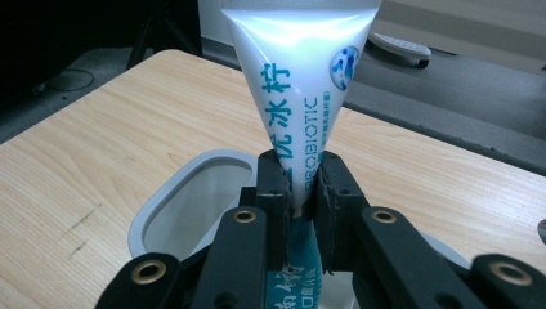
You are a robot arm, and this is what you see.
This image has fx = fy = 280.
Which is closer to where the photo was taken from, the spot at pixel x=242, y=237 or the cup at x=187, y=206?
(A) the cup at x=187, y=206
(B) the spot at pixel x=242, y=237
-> B
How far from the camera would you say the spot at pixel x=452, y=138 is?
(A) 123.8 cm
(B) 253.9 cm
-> A
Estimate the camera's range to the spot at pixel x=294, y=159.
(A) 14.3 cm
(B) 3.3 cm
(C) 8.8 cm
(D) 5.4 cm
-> C
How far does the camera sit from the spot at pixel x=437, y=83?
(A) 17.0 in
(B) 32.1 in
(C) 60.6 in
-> C
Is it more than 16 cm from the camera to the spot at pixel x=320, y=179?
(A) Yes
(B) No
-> B
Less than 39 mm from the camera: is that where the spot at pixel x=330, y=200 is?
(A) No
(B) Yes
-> A
